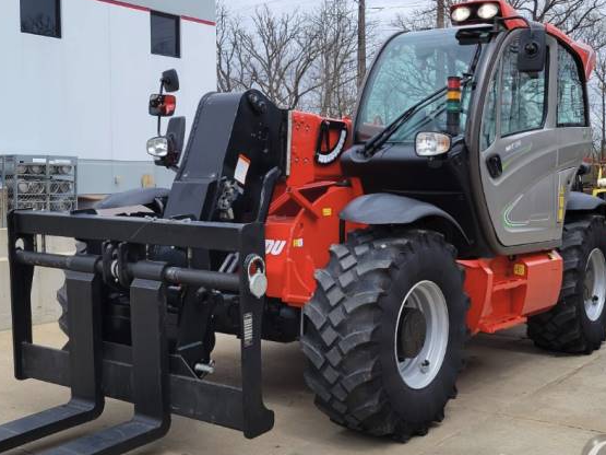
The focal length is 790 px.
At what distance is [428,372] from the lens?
4885 millimetres

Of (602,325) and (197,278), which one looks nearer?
(197,278)

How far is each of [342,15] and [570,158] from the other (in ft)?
96.7

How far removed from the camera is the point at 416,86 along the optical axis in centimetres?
561

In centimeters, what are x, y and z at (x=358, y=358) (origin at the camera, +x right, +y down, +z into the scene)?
(30, 71, 428)

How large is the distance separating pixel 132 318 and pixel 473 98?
8.63ft

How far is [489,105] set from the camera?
5.37 meters

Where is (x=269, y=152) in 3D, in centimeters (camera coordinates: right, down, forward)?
(-22, -49, 523)

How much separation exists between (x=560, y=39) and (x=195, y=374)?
3.97 metres

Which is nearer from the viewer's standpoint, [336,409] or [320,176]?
[336,409]

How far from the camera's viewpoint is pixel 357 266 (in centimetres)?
445

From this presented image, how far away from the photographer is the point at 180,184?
503 cm

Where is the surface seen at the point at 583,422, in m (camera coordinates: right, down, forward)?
(1.74, 1.21, 4.92)

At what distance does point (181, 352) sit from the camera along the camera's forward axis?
440 cm

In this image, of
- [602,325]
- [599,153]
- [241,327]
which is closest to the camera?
[241,327]

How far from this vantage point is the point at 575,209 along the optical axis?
22.4ft

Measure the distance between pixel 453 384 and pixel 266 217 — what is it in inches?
62.6

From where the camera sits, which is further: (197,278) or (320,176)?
(320,176)

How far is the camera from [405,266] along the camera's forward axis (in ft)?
14.8

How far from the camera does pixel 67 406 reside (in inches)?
179

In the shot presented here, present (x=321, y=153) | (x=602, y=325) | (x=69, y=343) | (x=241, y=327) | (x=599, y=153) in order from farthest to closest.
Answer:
(x=599, y=153) → (x=602, y=325) → (x=321, y=153) → (x=69, y=343) → (x=241, y=327)

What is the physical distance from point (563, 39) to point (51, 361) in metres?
4.54

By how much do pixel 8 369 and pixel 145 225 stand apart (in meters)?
2.83
